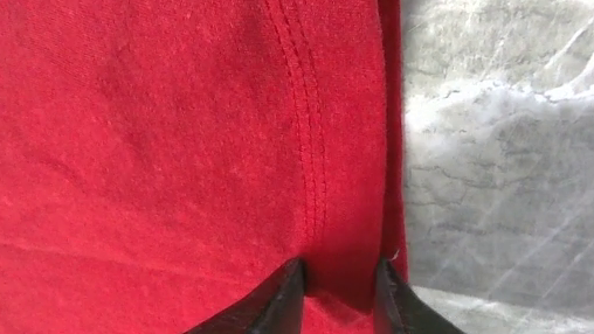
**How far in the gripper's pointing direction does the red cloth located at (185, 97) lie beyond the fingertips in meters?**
0.030 m.

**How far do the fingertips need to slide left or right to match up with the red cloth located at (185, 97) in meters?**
0.044 m left.

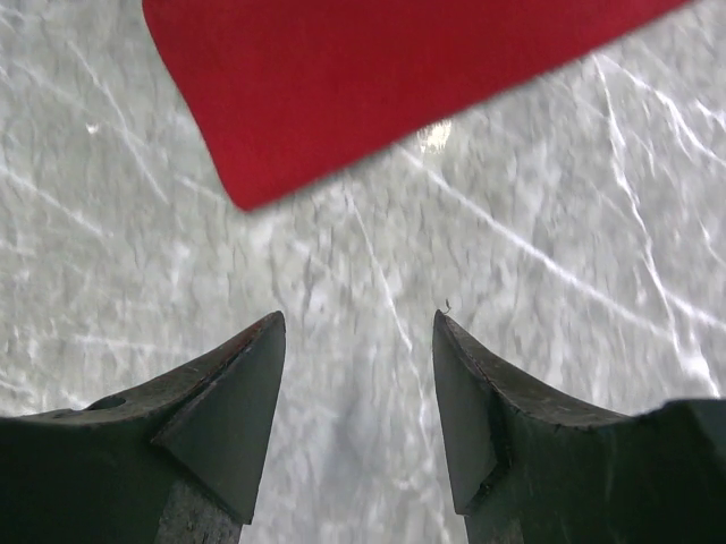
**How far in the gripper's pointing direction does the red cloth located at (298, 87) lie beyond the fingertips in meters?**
0.136 m.

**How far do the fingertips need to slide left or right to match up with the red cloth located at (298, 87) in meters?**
0.033 m left.

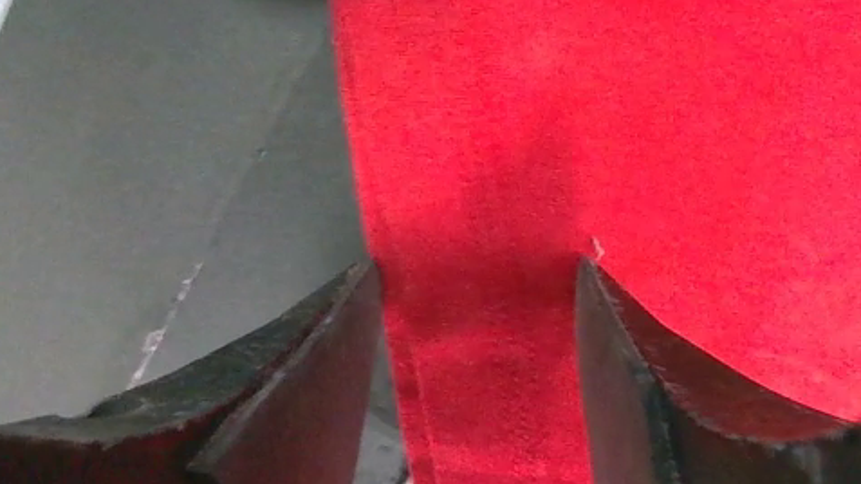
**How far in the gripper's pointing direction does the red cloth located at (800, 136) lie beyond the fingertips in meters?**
0.016 m.

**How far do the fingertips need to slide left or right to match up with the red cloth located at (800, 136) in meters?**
0.064 m right.

